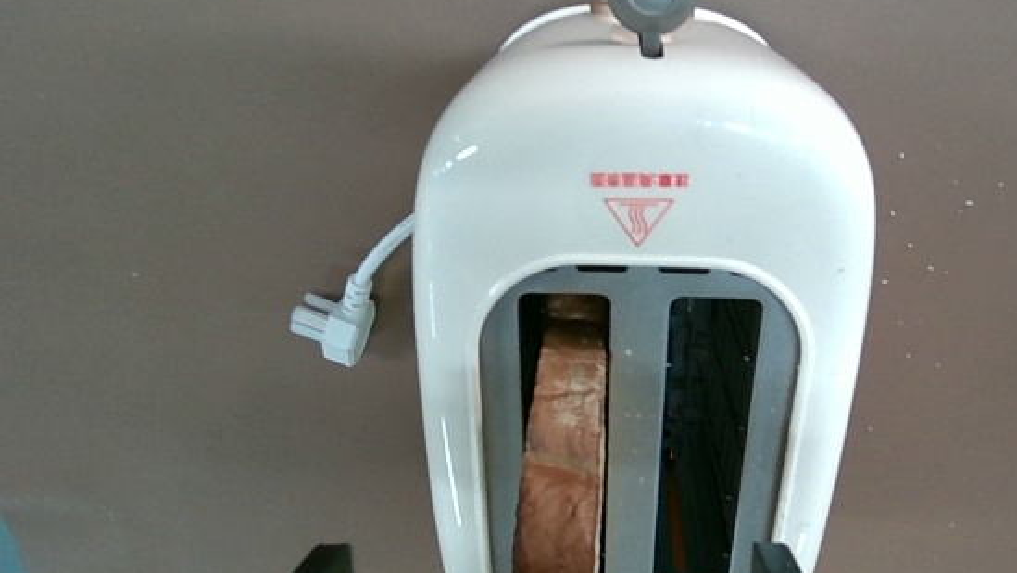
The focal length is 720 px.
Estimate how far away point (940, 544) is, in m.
0.438
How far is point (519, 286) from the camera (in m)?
0.194
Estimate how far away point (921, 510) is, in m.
0.427
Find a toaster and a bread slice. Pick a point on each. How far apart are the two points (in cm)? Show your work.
Toaster: at (640, 210), depth ≈ 18.0 cm
Bread slice: at (562, 488), depth ≈ 16.3 cm
Offset in the image plane ≈ 6.8 cm
Depth offset = 18.0 - 16.3 = 1.7 cm
Distance = √(offset in the image plane² + depth offset²) = √(6.8² + 1.7²) = 7.0 cm
